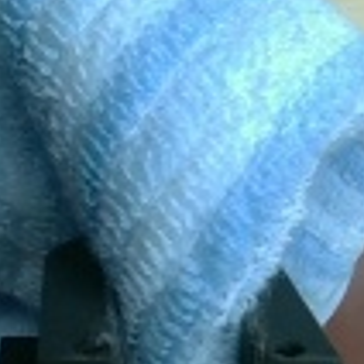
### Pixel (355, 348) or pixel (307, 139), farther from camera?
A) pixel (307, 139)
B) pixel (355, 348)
B)

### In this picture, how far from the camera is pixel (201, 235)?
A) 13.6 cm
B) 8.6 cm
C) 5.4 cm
B)

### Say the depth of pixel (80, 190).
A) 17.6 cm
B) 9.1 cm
B)

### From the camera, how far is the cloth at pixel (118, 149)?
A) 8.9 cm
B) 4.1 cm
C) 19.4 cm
A)

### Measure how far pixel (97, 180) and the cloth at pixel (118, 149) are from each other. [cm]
0.4 cm

